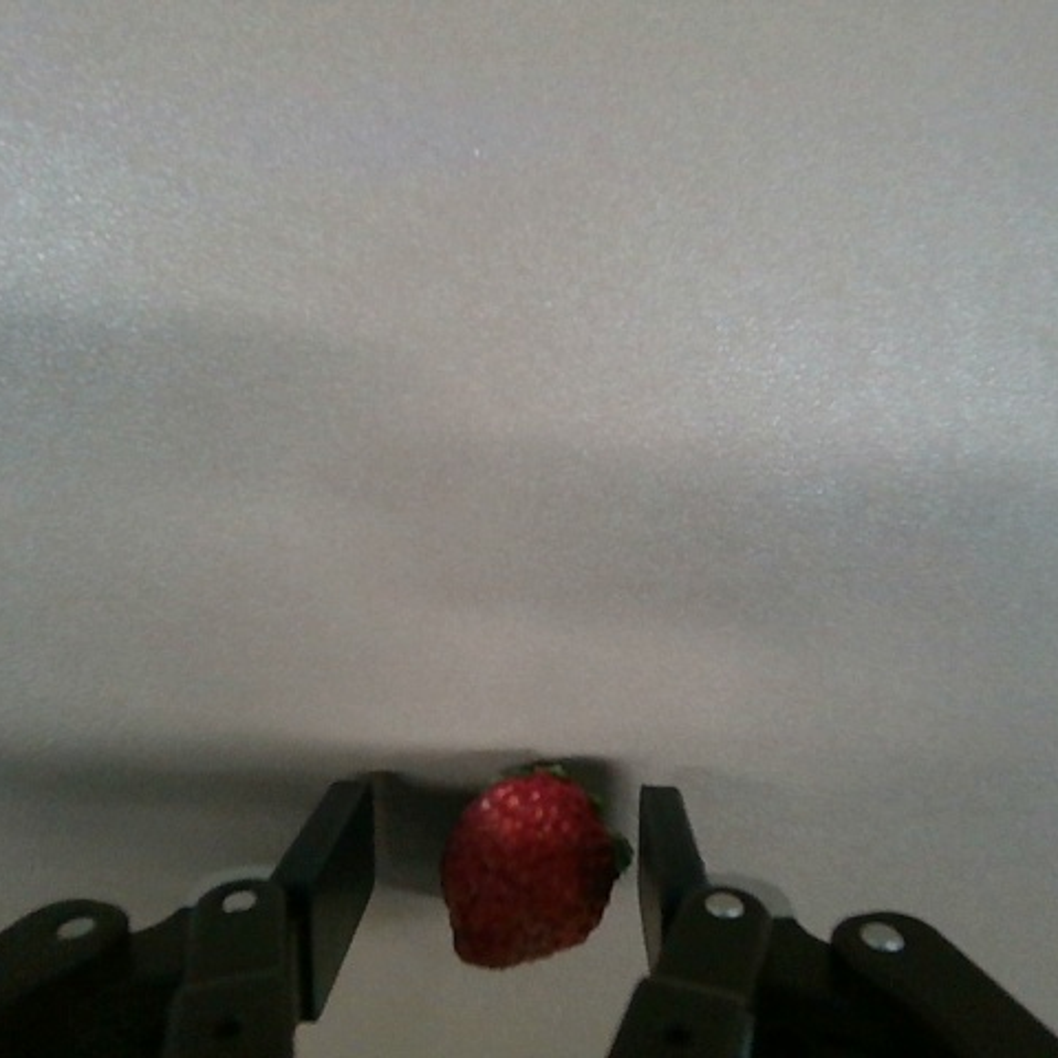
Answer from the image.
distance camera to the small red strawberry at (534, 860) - 14.3cm
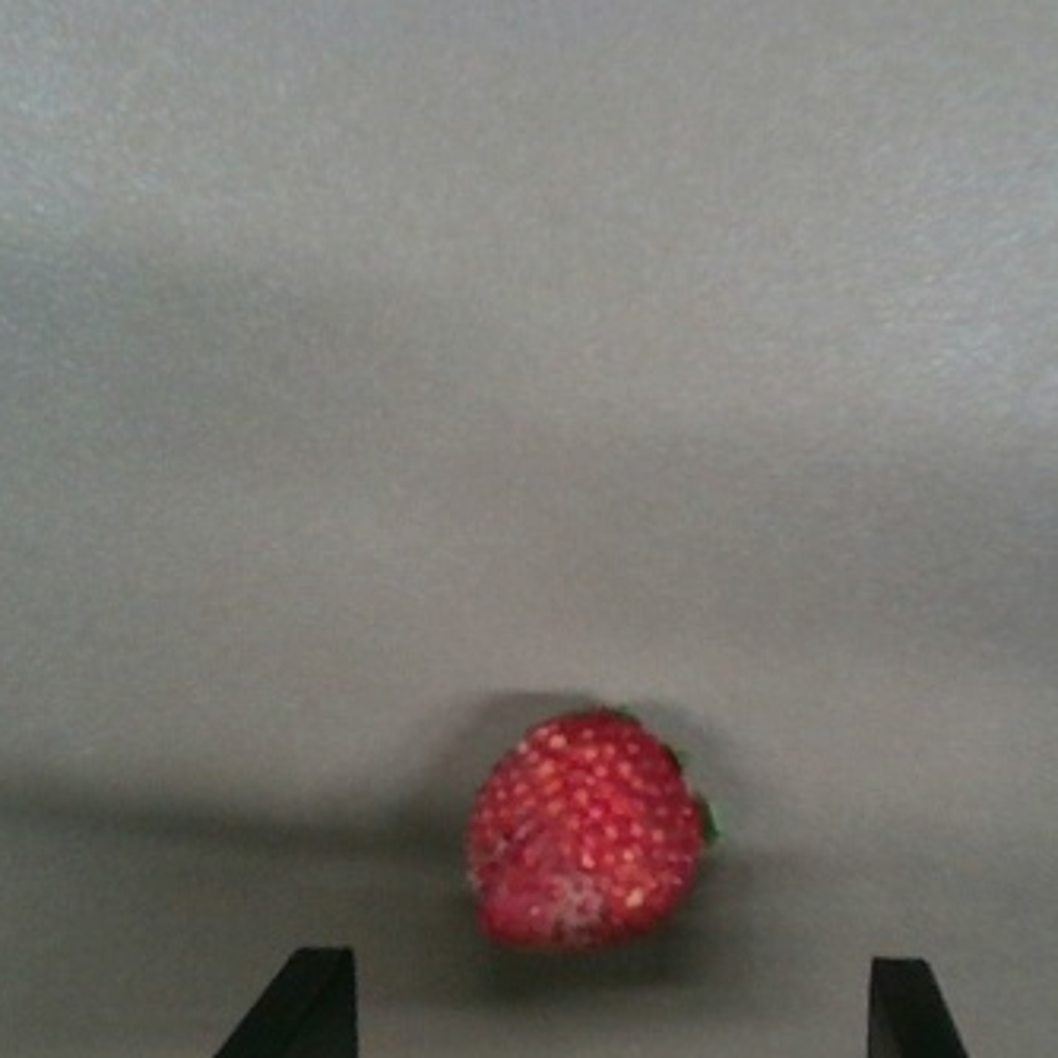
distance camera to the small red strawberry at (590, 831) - 15.9cm
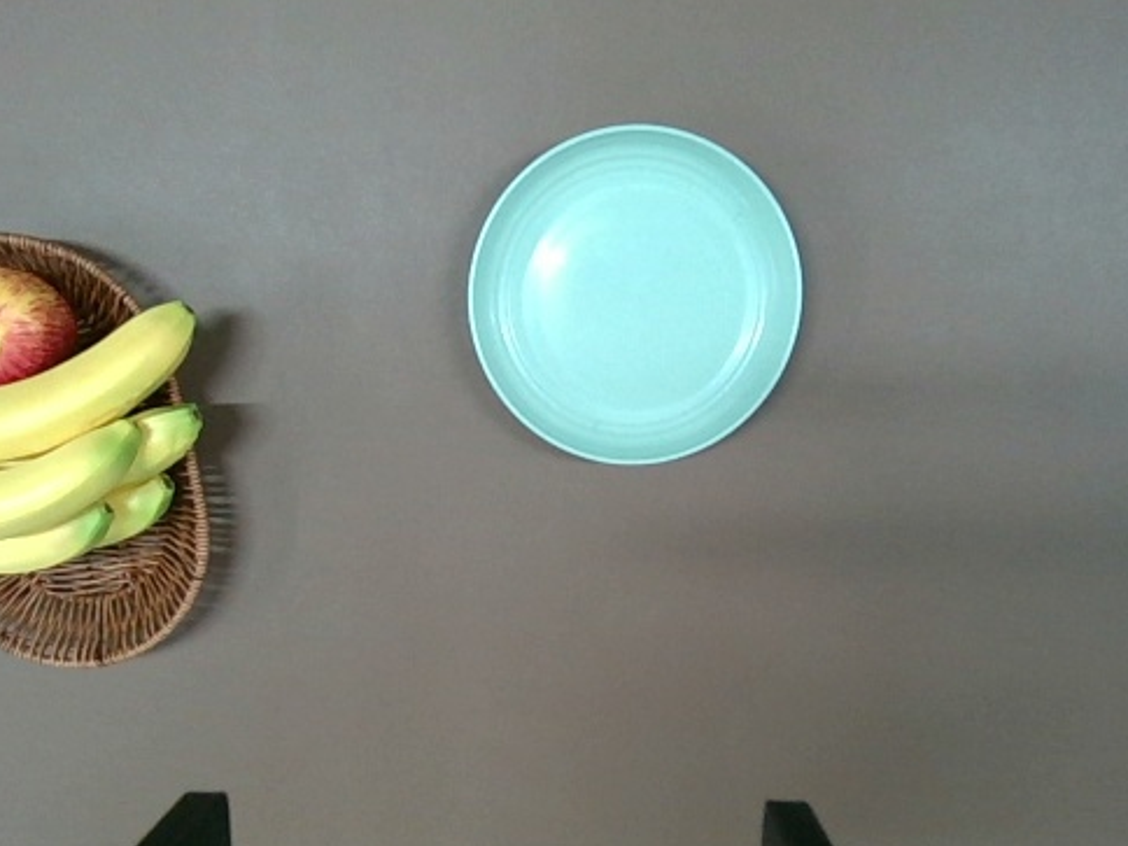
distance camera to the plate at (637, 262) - 55.3cm
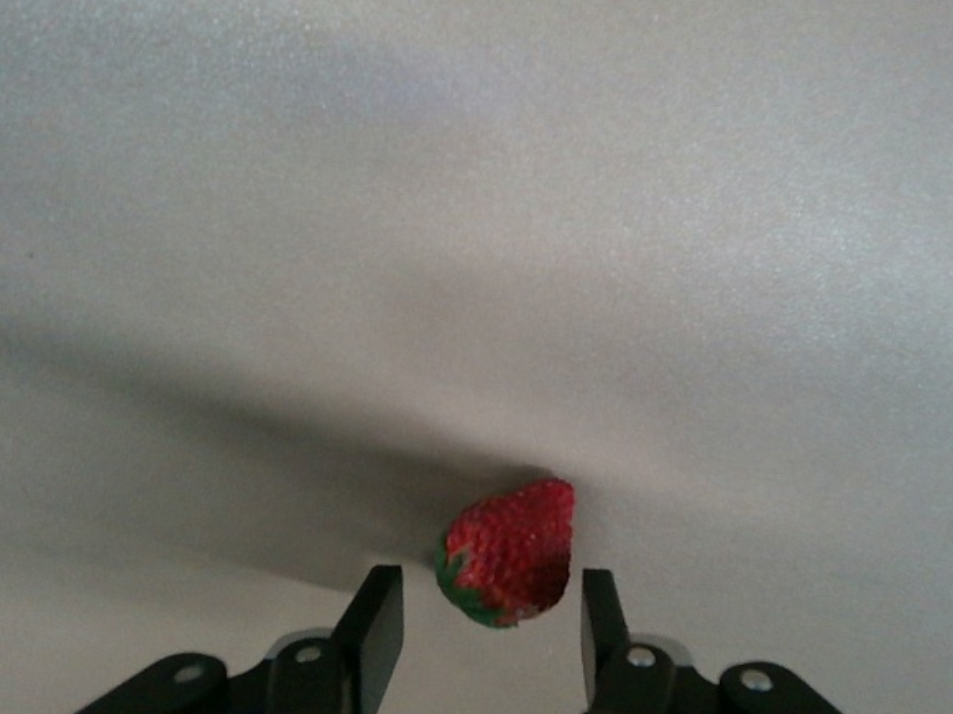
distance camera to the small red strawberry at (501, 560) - 14.7cm
